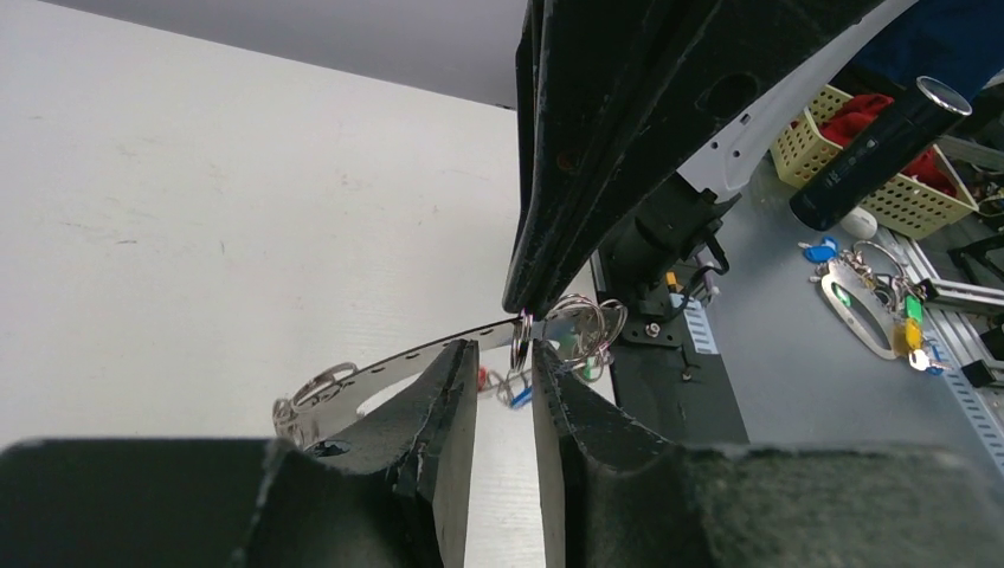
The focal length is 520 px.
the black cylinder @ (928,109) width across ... 68 mm
